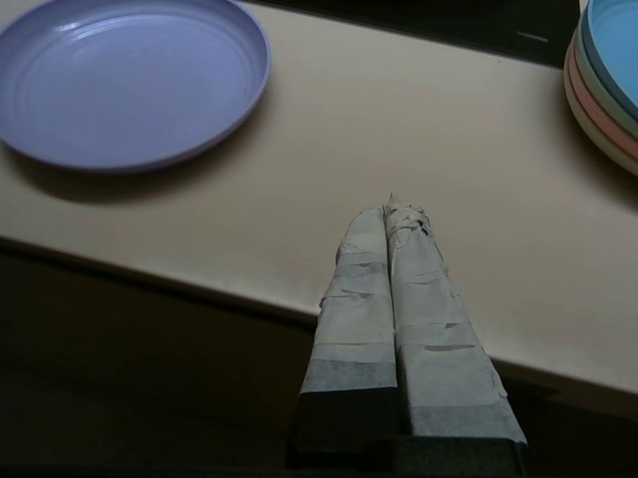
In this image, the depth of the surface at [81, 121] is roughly 32.0 centimeters.
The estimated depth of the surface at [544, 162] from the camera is 31.4 centimeters.
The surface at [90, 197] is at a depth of 29.4 centimeters.
